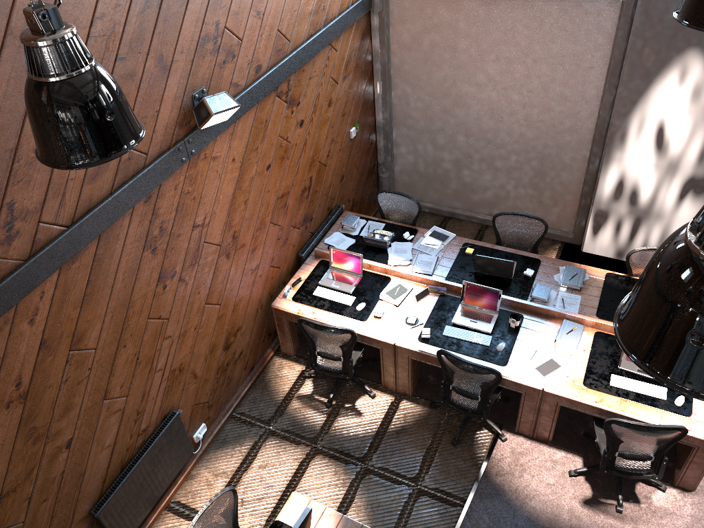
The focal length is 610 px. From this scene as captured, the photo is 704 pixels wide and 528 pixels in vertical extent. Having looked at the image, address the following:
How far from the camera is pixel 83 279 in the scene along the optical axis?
13.2 ft

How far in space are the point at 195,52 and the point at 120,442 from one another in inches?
119

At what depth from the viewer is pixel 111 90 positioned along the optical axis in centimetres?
242

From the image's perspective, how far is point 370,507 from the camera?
5.30 m

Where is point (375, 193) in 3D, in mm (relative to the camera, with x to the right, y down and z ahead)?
(319, -976, 8446)

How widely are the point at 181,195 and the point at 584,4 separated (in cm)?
433

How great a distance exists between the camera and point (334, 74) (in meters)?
6.51

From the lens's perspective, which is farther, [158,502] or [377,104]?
[377,104]

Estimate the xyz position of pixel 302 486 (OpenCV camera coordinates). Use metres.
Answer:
(-0.45, 2.01, 5.50)

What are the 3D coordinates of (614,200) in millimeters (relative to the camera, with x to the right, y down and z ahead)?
(2929, -710, 6808)

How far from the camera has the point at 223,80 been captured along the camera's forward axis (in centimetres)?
484

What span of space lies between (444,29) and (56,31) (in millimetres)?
5290

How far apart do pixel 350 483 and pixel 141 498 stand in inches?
70.2

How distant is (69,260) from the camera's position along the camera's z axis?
3.87 metres

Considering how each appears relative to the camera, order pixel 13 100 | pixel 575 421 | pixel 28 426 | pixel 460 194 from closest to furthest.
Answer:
pixel 13 100 → pixel 28 426 → pixel 575 421 → pixel 460 194

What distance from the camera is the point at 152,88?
4.17 metres

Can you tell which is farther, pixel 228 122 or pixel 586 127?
pixel 586 127

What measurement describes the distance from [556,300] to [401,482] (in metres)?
2.30

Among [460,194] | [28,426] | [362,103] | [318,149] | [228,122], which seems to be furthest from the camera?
[460,194]

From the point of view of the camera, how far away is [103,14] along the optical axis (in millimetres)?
3661

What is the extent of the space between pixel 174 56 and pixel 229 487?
122 inches

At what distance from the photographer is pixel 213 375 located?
5.76 meters

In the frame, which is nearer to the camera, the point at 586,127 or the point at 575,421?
the point at 575,421
